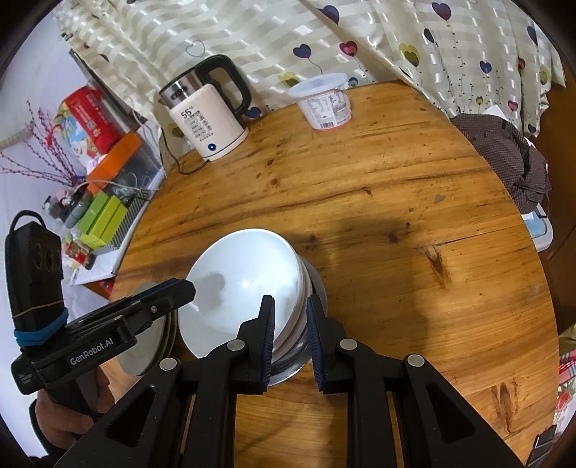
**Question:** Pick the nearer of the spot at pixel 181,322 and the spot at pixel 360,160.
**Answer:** spot at pixel 181,322

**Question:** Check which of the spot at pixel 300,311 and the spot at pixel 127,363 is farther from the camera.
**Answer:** spot at pixel 127,363

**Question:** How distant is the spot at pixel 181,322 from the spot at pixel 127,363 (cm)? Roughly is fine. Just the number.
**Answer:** 19

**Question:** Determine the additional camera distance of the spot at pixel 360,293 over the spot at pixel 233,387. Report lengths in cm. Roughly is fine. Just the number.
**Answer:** 13

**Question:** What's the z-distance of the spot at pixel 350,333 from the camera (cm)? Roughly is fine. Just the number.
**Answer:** 18

